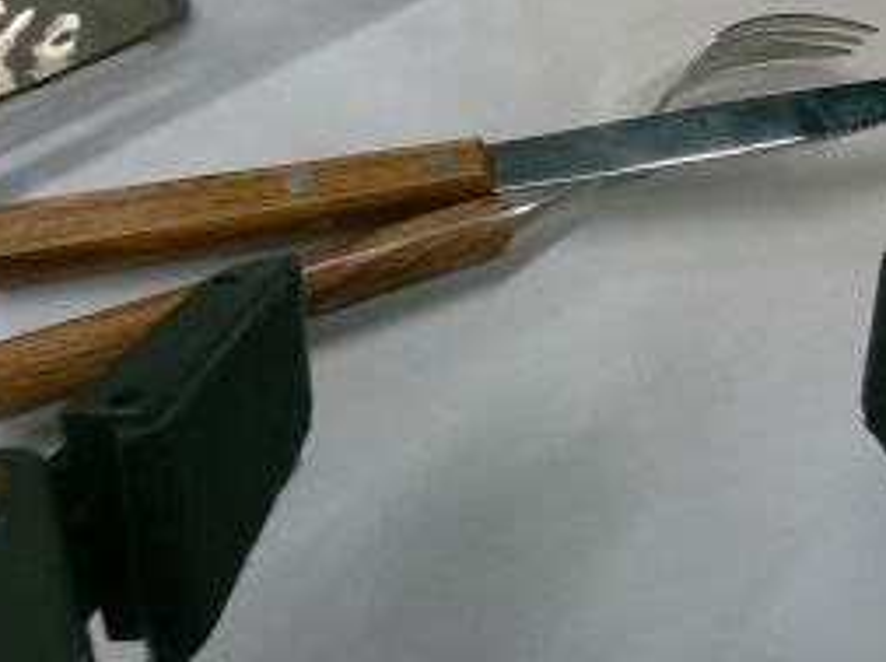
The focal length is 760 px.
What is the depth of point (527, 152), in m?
0.157
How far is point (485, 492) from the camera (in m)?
0.131
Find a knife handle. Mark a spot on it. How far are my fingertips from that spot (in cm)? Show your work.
Where the fingertips would meet: pixel (593, 292), depth ≈ 11.4 cm
Knife handle: pixel (61, 236), depth ≈ 14.0 cm
Ahead = object depth - fingertip depth = 14.0 - 11.4 = 2.6 cm
Right of the fingertips ≈ -9.6 cm
Down from the fingertips ≈ -0.9 cm
Total distance = sqrt(ahead^2 + right^2 + down^2) = sqrt(2.6^2 + (-9.6)^2 + (-0.9)^2) = 10.0 cm
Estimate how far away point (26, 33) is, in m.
0.159
